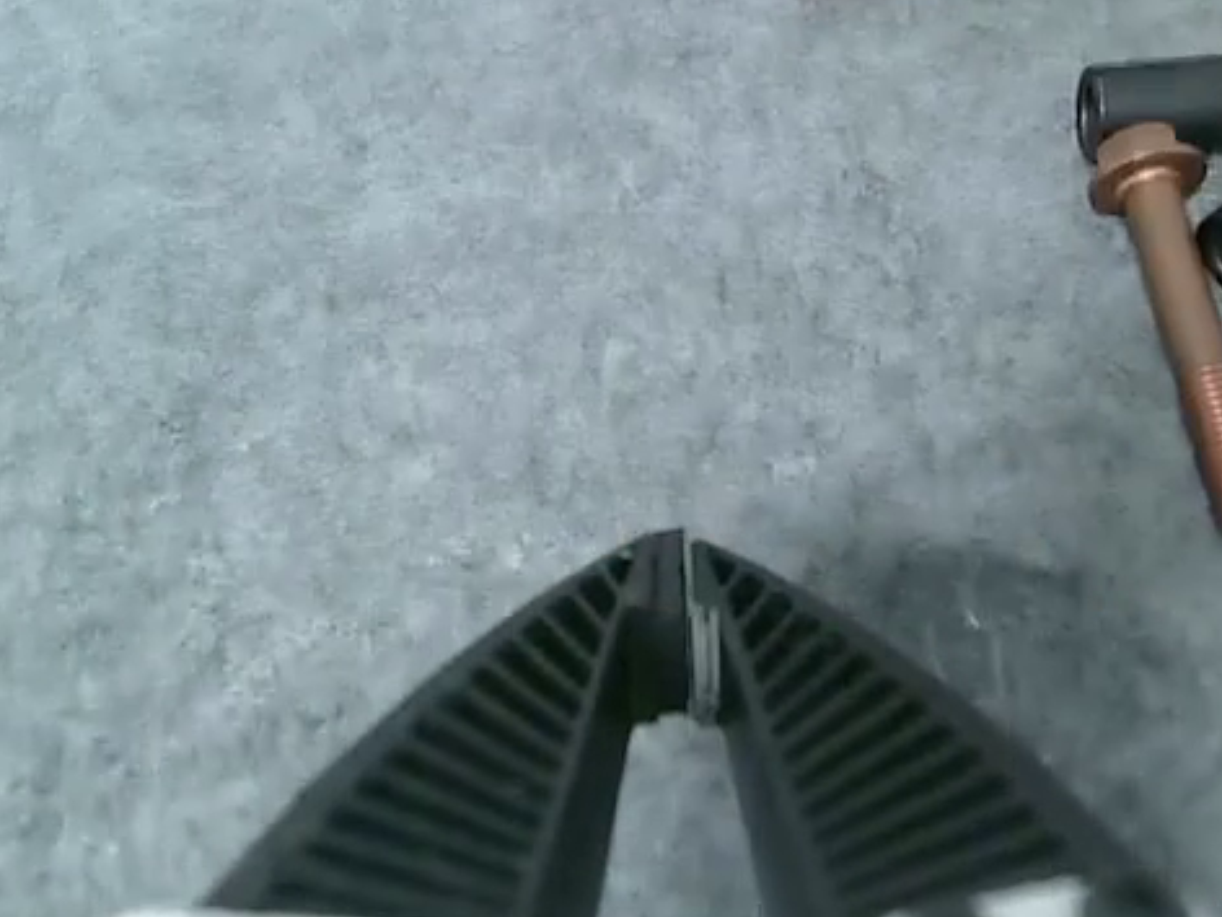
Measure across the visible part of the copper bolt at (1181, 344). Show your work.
Physical size ≈ 7.3 cm
Endpoints: (1137, 128), (1220, 529)
Size in pixels = √((1220 - 1137)² + (529 - 128)²) = 409 px
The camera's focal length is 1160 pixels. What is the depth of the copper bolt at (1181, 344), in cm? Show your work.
Depth = focal length · physical size / size in pixels = 1160 · 7.3 / 409 = 20.7 cm
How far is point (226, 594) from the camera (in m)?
0.20
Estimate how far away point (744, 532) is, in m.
0.19
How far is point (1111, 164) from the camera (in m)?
0.21
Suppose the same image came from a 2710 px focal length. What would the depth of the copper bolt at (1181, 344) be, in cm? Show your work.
Depth = focal length · physical size / size in pixels = 2710 · 7.3 / 409 = 48.4 cm
